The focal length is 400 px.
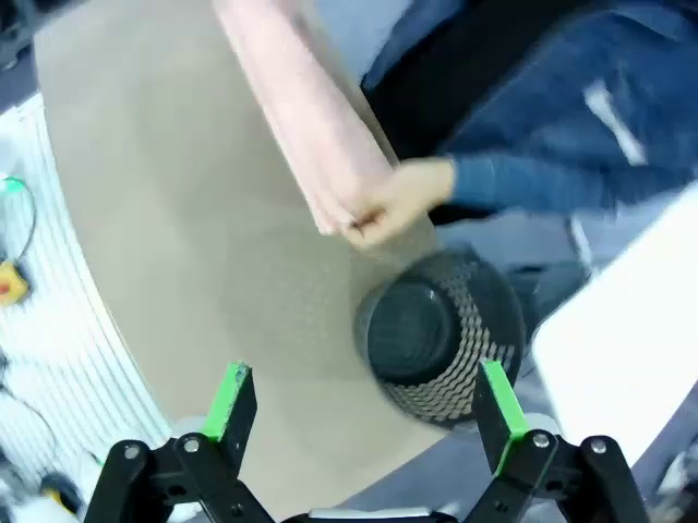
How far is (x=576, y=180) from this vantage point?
20.22 inches

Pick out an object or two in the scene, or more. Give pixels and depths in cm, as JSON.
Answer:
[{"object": "basket", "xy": [437, 337], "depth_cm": 72.1}, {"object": "towel", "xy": [307, 108], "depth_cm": 44.5}]

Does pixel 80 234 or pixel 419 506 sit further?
pixel 419 506

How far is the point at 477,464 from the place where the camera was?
1656 mm

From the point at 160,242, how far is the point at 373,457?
1.802 ft

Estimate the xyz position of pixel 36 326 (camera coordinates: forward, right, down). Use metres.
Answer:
(0.684, -0.712, 0.130)

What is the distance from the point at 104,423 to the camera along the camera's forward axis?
704mm

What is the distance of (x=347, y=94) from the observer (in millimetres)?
711

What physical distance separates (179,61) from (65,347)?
2.132 ft

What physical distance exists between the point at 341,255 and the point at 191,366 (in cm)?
33.0

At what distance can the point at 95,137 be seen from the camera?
605 mm

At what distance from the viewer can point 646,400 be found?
2.849 feet

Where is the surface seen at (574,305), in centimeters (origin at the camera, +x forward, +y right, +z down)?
(81.3, 51.9, 8.5)

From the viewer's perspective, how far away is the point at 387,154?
0.724 m

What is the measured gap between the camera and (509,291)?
55.2cm

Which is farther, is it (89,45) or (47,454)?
(47,454)

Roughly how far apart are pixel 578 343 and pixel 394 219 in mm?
639
